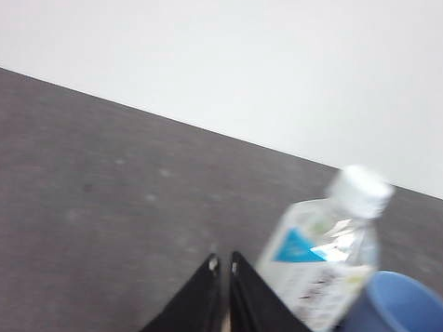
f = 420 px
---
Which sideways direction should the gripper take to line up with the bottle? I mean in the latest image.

Right.

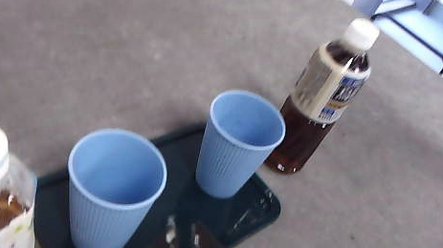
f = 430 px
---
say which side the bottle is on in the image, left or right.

Right.

